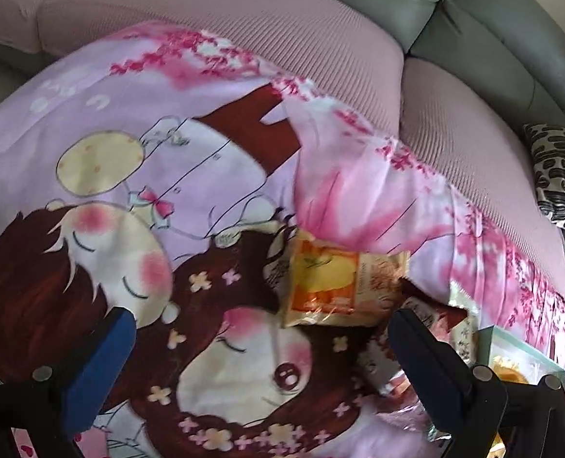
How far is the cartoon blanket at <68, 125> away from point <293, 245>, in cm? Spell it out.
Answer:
twenty centimetres
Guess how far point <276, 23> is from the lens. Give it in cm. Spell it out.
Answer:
forty-one centimetres
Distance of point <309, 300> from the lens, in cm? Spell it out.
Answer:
eighteen centimetres
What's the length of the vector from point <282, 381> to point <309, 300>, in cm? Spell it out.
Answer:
six centimetres
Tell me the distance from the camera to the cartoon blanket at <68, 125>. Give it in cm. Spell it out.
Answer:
eighteen centimetres
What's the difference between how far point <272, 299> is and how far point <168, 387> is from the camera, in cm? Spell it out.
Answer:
five centimetres
